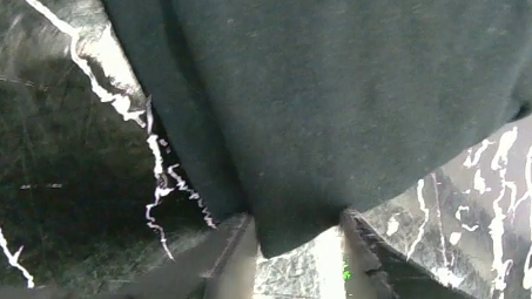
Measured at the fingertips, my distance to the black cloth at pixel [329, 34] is 6 cm.
